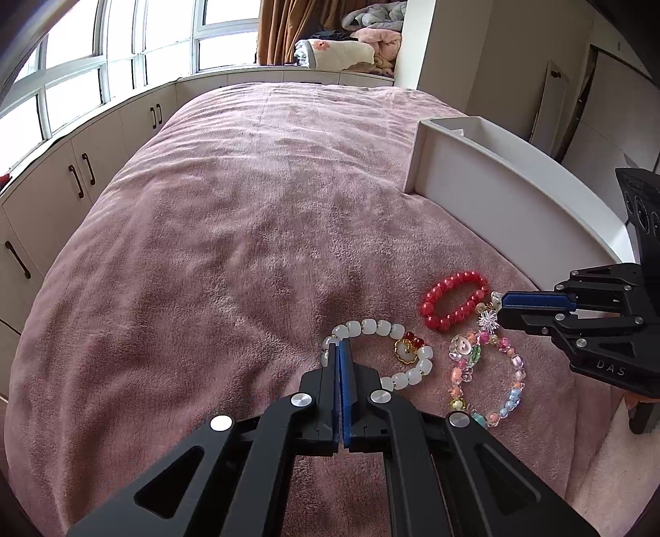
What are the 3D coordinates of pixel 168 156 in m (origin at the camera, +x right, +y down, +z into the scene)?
(-0.228, -0.178, 0.265)

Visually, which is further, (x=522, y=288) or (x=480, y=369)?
(x=522, y=288)

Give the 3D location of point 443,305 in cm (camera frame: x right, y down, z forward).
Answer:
(8.6, 1.5, 18.5)

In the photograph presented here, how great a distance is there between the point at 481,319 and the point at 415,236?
9.5 cm

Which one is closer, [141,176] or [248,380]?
[248,380]

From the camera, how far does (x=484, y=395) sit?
0.140 m

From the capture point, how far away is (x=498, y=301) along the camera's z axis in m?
0.191

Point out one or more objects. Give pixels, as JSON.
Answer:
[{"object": "white bracelet", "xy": [383, 330]}]

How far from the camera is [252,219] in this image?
20.5 cm

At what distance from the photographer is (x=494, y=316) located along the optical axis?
182 mm

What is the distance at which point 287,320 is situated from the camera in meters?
0.157

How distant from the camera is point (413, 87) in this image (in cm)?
109.2

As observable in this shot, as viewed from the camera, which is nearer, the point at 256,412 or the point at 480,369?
the point at 256,412

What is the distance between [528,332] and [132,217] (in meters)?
0.350

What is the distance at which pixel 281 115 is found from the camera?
0.392 m

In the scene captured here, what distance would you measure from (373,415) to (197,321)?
0.123 meters

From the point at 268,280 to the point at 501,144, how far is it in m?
0.380

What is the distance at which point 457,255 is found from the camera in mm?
221
